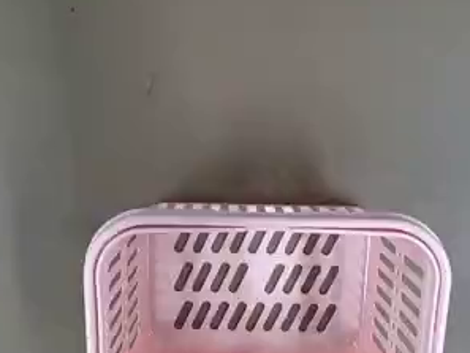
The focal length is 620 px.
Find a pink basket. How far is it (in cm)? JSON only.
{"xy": [255, 328], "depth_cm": 63.0}
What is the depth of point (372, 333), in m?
0.607
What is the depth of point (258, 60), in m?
0.568
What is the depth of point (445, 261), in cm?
45.6
